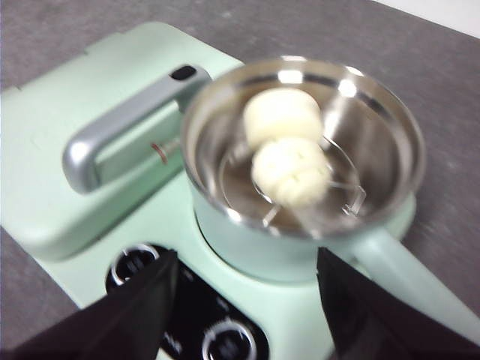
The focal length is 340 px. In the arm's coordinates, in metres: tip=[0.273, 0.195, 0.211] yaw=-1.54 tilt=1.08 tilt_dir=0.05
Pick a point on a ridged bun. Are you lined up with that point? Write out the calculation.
Ridged bun: pixel (292, 169)
Spot straight below the gripper: (252, 344)
Offset right in the image ≈ 0.028 m
Offset up in the image ≈ 0.091 m
Image right, in the arm's axes = (cos(yaw), sin(yaw)) = (cos(-1.54), sin(-1.54)) = (0.031, -1.000)
Image up, in the arm's axes = (-sin(yaw), cos(yaw)) = (1.000, 0.031)
Move = offset right × image right + offset up × image up = 0.028 × (0.031, -1.000) + 0.091 × (1.000, 0.031) = (0.092, -0.025) m
Target = tip + move = (0.273, 0.195) + (0.092, -0.025) = (0.365, 0.170) m
Length of the move = √(0.092² + (-0.025)²) = 0.095 m
Lined up (within 0.02 m)? 0.095 ≥ 0.02, so no
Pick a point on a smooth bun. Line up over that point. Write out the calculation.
Smooth bun: pixel (283, 114)
Spot straight below the gripper: (252, 344)
Offset right in the image ≈ 0.024 m
Offset up in the image ≈ 0.141 m
Image right, in the arm's axes = (cos(yaw), sin(yaw)) = (cos(-1.54), sin(-1.54)) = (0.031, -1.000)
Image up, in the arm's axes = (-sin(yaw), cos(yaw)) = (1.000, 0.031)
Move = offset right × image right + offset up × image up = 0.024 × (0.031, -1.000) + 0.141 × (1.000, 0.031) = (0.142, -0.020) m
Target = tip + move = (0.273, 0.195) + (0.142, -0.020) = (0.415, 0.175) m
Length of the move = √(0.142² + (-0.020)²) = 0.143 m
Lined up already (within 0.02 m)? 0.143 ≥ 0.02, so no
